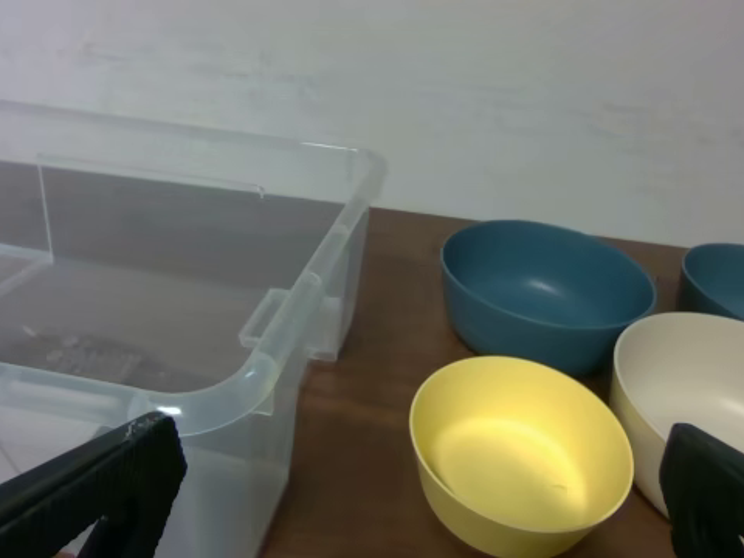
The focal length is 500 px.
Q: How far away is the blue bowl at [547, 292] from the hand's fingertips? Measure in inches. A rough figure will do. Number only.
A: 16
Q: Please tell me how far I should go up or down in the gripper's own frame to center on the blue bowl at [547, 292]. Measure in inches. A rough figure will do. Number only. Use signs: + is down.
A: 5
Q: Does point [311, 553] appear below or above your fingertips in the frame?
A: below
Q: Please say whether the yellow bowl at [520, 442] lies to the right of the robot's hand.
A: yep
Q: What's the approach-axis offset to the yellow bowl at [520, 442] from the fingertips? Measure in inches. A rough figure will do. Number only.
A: 7
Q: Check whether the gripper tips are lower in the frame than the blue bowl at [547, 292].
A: yep
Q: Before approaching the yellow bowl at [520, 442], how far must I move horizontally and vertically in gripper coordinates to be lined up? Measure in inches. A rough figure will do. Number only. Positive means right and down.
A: (3, 6)
